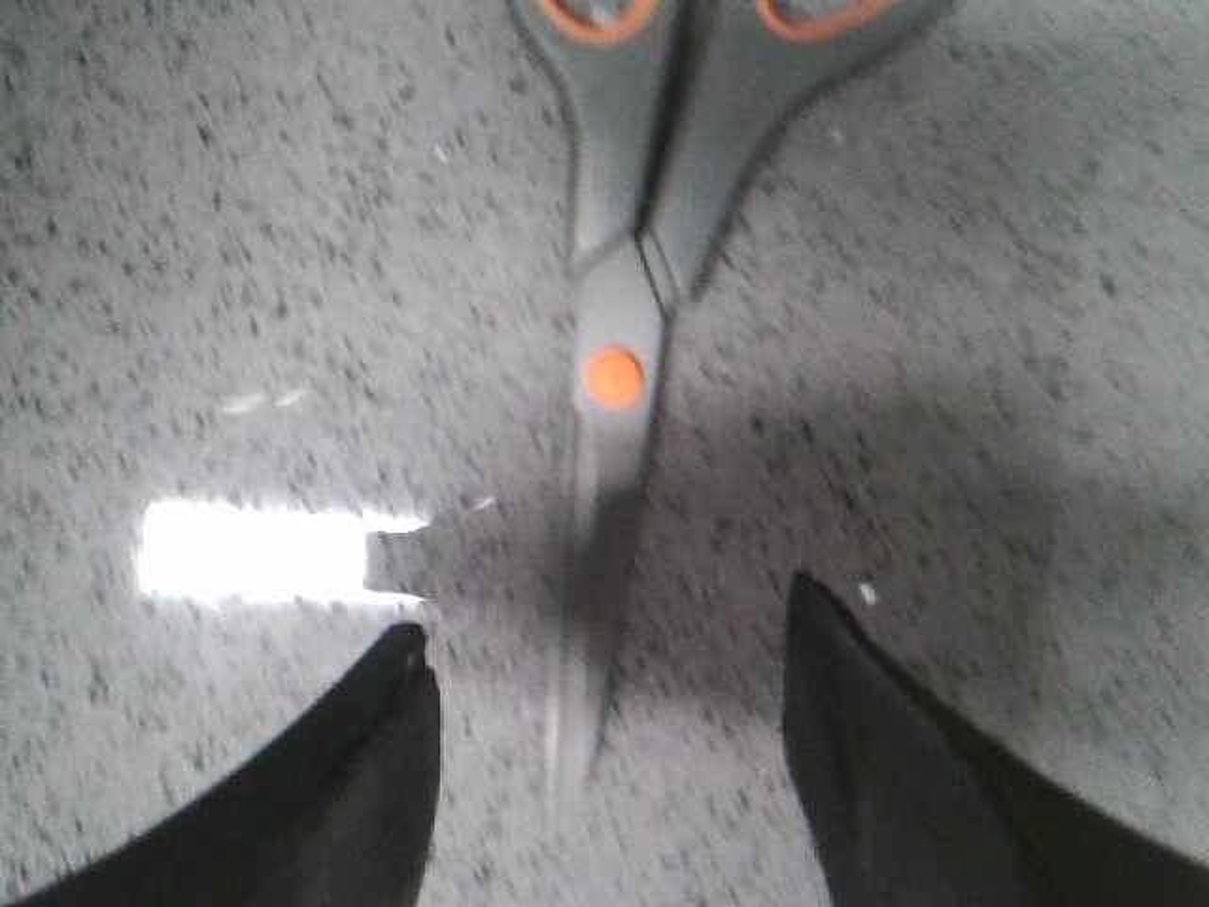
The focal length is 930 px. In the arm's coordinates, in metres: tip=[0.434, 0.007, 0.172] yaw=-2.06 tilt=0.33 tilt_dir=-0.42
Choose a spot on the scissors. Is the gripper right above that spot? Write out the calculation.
Scissors: at (677, 85)
Going straight down, the gripper lands at: (626, 598)
Error right in the image ≈ 0.011 m
Error up in the image ≈ 0.091 m
Image right, in the arm's axes = (cos(yaw), sin(yaw)) = (cos(-2.06), sin(-2.06)) = (-0.470, -0.883)
Image up, in the arm's axes = (-sin(yaw), cos(yaw)) = (0.883, -0.470)
Move = error right · image right + error up · image up = 0.011 · (-0.470, -0.883) + 0.091 · (0.883, -0.470) = (0.075, -0.052) m
Target = tip + move = (0.434, 0.007) + (0.075, -0.052) = (0.509, -0.045) m
Length of the move = √(0.075² + (-0.052)²) = 0.091 m
Lined up (within 0.02 m)? 0.091 ≥ 0.02, so no
